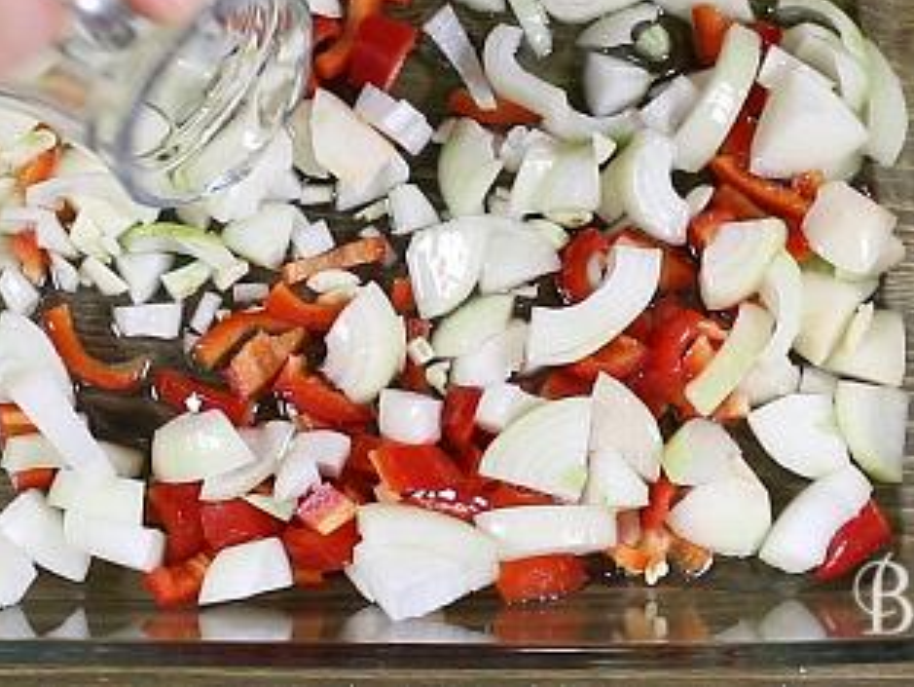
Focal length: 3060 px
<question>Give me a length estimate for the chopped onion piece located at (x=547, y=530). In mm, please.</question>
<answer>32</answer>
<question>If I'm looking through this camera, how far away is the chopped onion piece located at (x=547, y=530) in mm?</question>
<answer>747</answer>
